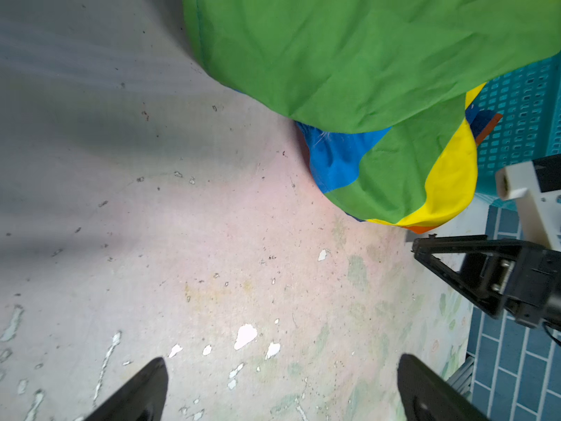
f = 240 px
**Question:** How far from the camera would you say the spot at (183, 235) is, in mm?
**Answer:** It's 157 millimeters away.

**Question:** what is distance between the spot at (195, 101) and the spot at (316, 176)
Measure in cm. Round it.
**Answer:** 10 centimeters or so.

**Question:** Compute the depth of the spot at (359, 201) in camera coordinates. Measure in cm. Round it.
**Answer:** Maybe 19 centimeters.

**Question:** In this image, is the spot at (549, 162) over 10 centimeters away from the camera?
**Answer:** yes

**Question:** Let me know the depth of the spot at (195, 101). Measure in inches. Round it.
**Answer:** Its depth is about 6 inches.

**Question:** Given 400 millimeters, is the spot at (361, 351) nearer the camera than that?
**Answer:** yes

